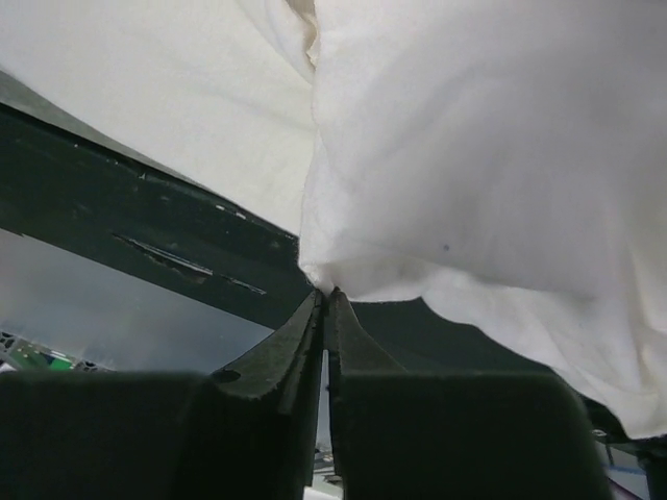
1. What depth would a depth sensor at the camera report for the point at (117,22)?
The depth at the point at (117,22) is 0.137 meters.
2. What depth would a depth sensor at the camera report for the point at (612,69)?
The depth at the point at (612,69) is 0.105 meters.
3. What depth would a depth sensor at the camera report for the point at (595,276)?
The depth at the point at (595,276) is 0.150 meters.
4. What depth would a depth sensor at the camera report for the point at (591,152)?
The depth at the point at (591,152) is 0.124 meters.
5. What depth would a depth sensor at the camera report for the point at (565,233)?
The depth at the point at (565,233) is 0.144 meters.
6. What depth would a depth sensor at the camera report for the point at (353,56)?
The depth at the point at (353,56) is 0.110 meters.
